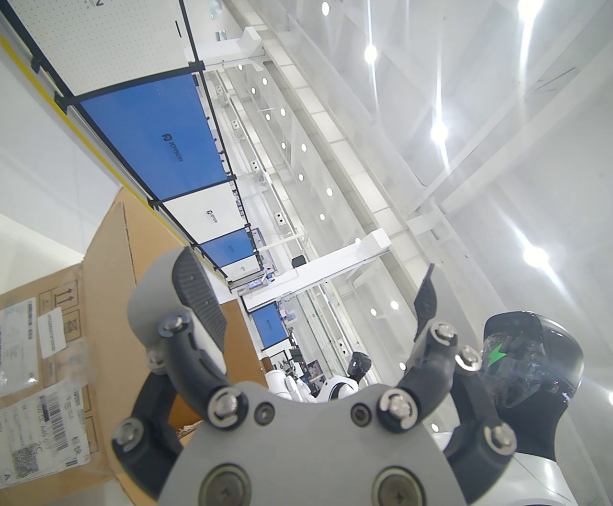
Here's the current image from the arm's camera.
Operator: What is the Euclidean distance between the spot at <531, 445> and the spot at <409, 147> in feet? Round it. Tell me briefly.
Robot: Best guess: 20 feet.
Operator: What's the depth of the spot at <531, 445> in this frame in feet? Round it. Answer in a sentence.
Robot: The depth is 1 foot.
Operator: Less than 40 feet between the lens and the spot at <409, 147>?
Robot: Yes
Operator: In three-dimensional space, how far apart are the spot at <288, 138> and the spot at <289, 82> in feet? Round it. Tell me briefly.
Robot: Best guess: 6 feet.
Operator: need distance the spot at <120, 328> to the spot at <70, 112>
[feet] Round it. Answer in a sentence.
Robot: I'd say 9 feet.
